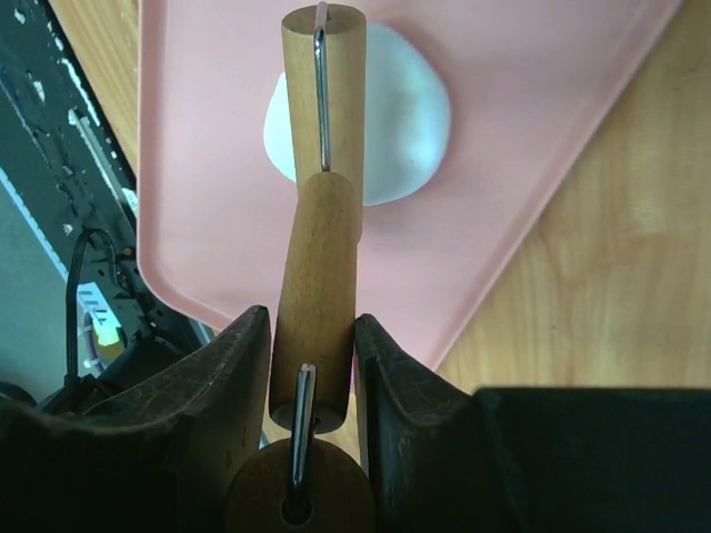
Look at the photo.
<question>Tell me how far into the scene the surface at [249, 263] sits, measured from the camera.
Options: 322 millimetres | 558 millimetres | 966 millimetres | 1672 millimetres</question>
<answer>322 millimetres</answer>
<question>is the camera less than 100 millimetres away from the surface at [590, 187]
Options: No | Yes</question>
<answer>No</answer>
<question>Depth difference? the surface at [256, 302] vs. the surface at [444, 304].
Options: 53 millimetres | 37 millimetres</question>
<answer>53 millimetres</answer>
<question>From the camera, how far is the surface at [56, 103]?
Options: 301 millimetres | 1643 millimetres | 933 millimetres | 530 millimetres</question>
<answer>301 millimetres</answer>
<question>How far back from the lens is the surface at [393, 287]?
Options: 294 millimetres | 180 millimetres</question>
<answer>294 millimetres</answer>
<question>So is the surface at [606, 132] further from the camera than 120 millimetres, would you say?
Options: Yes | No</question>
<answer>Yes</answer>
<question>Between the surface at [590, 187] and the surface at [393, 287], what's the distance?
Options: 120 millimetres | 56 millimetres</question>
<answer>120 millimetres</answer>
